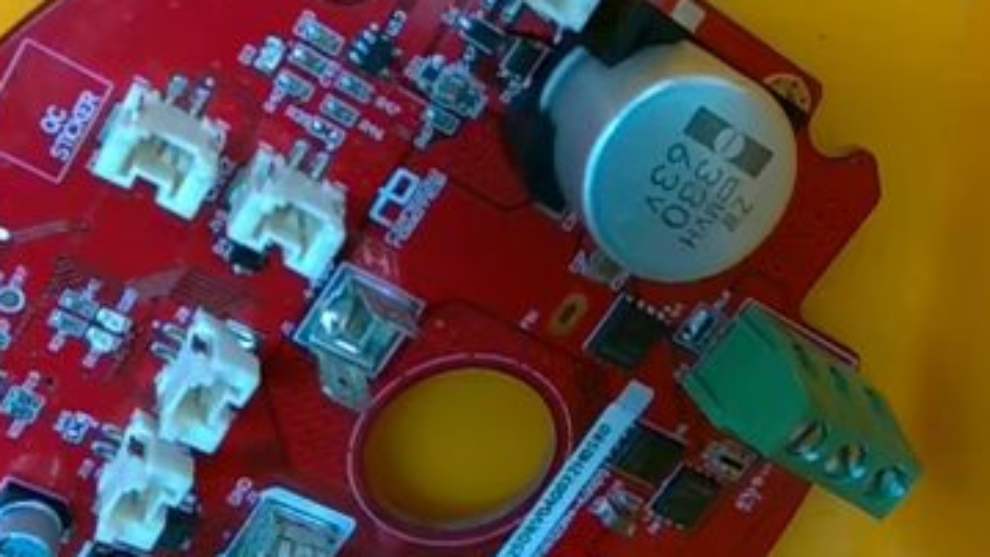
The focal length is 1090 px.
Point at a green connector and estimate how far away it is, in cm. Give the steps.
Position in the image: (806, 401)
Edges: (709, 341), (914, 487)
Size in pixels = sqrt((914 - 709)**2 + (487 - 341)**2) = 252 px
Actual size ~ 2.0 cm
Distance from the camera = focal length * actual size / size in pixels = 1090 * 2.0 / 252 = 8.7 cm
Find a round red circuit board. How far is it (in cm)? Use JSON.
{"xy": [384, 343], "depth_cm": 9.2}
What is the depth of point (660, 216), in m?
0.074
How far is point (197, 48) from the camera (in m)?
0.082
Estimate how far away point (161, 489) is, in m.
0.092
